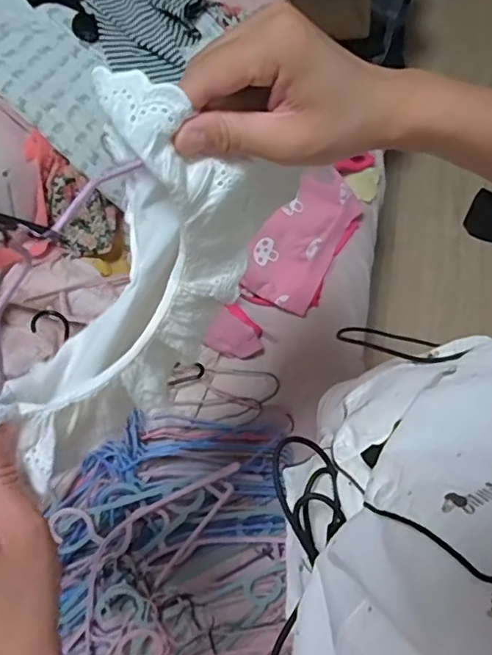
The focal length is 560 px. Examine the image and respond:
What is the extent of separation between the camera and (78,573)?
896 millimetres

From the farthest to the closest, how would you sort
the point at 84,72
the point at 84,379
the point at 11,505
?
the point at 84,72 → the point at 84,379 → the point at 11,505

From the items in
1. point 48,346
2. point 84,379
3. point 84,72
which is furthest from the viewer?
point 48,346

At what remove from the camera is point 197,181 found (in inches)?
12.02

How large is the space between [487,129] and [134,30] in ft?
2.285

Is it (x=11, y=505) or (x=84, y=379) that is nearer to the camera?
(x=11, y=505)

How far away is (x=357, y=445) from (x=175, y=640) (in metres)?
0.581

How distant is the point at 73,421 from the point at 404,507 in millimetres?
193

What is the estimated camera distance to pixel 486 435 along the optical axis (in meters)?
0.274

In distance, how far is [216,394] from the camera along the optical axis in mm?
953

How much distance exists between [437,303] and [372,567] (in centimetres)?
114.5

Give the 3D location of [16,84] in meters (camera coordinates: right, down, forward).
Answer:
(-0.320, -0.341, 0.803)

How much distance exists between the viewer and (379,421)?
435 mm

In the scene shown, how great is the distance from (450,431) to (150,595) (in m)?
0.657

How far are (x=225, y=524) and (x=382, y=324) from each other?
674mm

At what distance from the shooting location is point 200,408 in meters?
0.939

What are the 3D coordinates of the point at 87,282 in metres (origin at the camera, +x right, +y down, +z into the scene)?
(-0.246, -0.070, 0.889)

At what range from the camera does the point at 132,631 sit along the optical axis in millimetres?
815

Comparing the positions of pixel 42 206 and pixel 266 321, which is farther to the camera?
pixel 266 321

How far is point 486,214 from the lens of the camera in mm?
389

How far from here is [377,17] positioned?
3.425 ft

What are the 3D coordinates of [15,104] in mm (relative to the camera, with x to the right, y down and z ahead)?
(-324, -314, 808)

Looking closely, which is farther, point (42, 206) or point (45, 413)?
point (42, 206)
